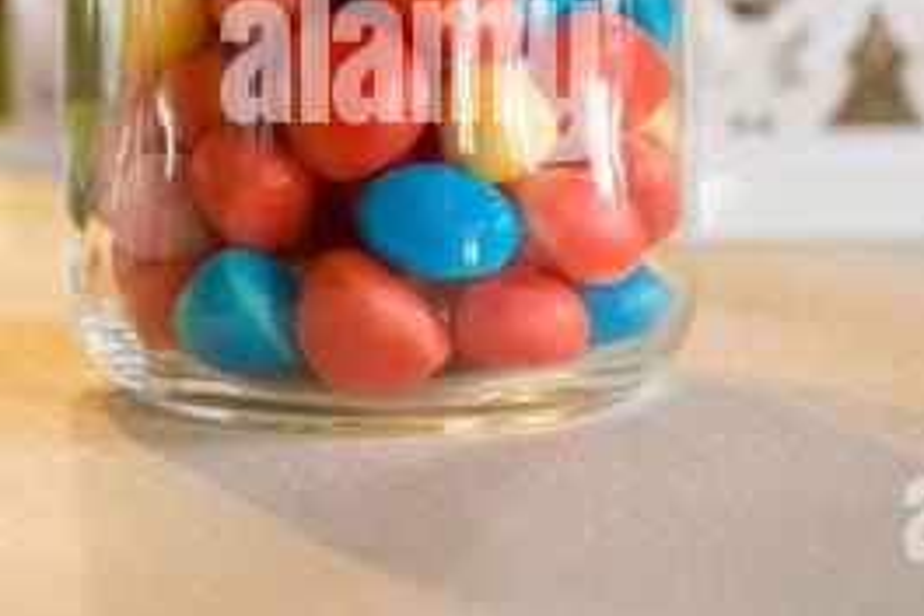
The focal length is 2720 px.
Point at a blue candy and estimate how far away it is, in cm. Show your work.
Location: (439, 222)
Endpoints: (358, 204), (516, 239)
Span in the image = √((516 - 358)² + (239 - 204)²) = 162 px
Real span ≈ 2.3 cm
Distance from the camera = focal length × real span / span in the image = 2720 × 2.3 / 162 = 38.6 cm
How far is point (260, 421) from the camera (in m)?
0.401
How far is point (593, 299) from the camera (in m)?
0.405
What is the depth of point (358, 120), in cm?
38.7
